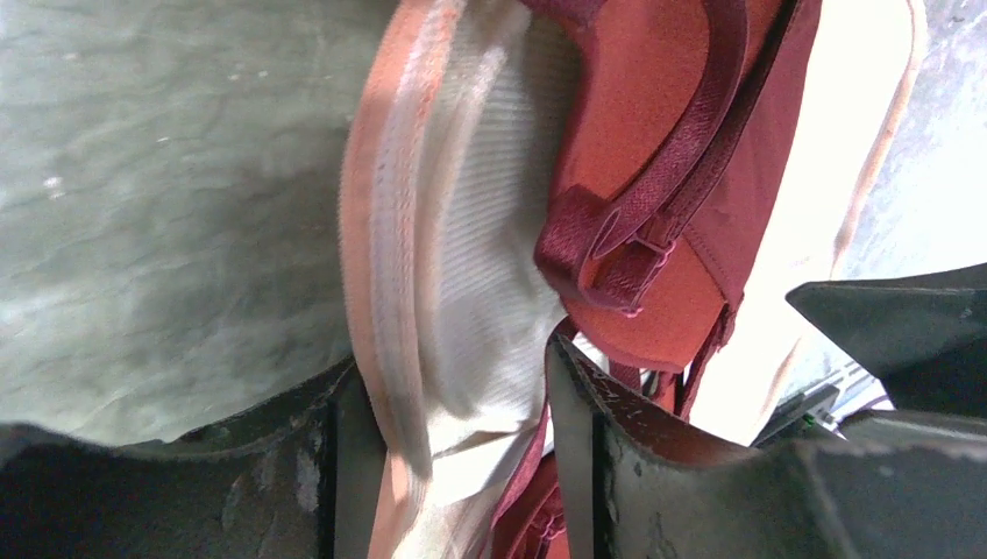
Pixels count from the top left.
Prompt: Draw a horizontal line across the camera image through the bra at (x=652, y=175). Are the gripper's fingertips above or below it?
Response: The gripper's fingertips appear below the bra at (x=652, y=175) in the camera image.

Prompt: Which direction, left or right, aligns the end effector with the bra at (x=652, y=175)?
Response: My answer: right.

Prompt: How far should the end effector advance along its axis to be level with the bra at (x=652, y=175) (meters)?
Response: 0.024 m from the fingertips.

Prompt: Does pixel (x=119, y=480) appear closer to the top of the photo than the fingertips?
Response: No.

